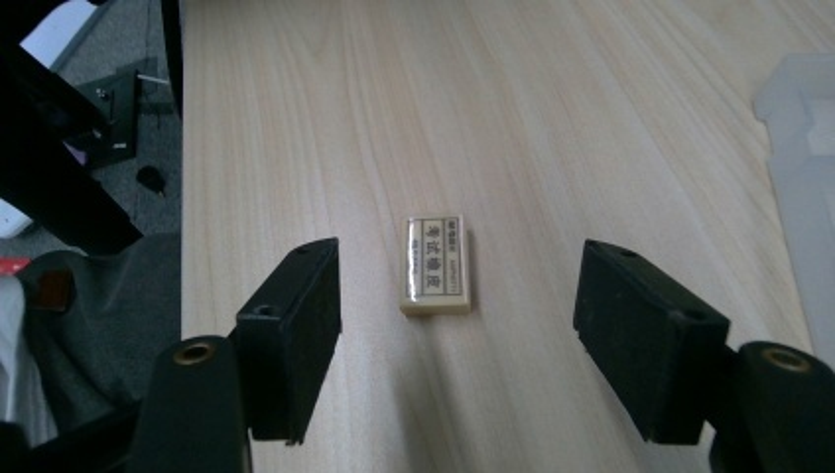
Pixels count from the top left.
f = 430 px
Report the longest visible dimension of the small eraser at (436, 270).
Roughly 0.03 meters at its longest.
